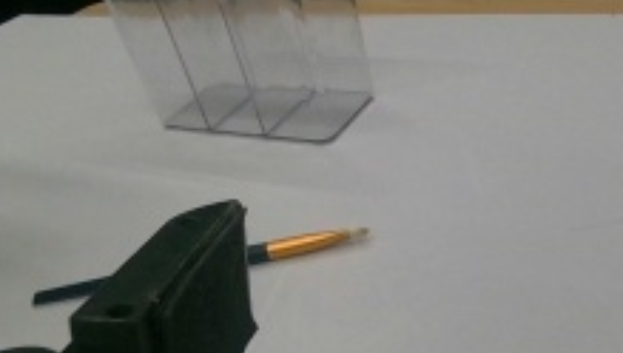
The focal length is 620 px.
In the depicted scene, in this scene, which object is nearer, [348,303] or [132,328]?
[132,328]

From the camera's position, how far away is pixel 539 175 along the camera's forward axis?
0.271 m

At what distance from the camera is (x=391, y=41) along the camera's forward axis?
44.2 centimetres

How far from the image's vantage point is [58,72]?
539mm

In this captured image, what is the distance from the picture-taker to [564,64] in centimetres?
35.3

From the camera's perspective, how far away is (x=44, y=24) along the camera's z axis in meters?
0.671

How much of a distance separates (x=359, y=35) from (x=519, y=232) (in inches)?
6.13

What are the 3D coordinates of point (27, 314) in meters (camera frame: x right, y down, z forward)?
(-0.120, 0.060, 0.281)

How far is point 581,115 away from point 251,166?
6.89 inches

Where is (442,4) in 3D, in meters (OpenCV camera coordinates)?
(0.116, -0.151, 0.546)

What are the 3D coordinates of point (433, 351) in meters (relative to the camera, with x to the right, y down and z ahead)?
(0.042, 0.060, 0.204)

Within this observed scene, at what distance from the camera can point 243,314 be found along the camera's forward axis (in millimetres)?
103

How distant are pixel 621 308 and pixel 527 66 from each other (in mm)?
200

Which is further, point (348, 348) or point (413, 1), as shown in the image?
point (413, 1)

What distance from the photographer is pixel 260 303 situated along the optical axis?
249mm

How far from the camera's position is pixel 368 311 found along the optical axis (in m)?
0.229

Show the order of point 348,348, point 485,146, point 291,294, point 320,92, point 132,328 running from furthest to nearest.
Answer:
point 320,92 → point 485,146 → point 291,294 → point 348,348 → point 132,328

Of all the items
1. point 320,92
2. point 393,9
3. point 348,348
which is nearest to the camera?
point 348,348

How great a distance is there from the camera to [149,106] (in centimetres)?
44.1

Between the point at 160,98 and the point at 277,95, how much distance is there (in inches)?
3.59

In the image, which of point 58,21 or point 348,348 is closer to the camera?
point 348,348

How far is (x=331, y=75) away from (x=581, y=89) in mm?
136

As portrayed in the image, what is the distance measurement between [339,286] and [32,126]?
301mm
